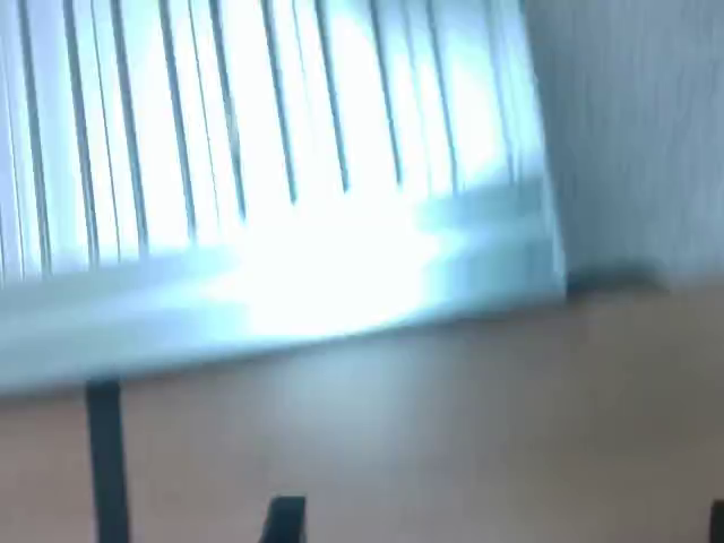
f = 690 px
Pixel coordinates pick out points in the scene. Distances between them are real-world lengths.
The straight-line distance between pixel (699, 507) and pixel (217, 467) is 27.8 centimetres.
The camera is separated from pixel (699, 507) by 38.2 centimetres.
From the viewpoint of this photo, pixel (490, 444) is 40.4 centimetres away.
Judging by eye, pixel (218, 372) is 43.7 centimetres from the camera.
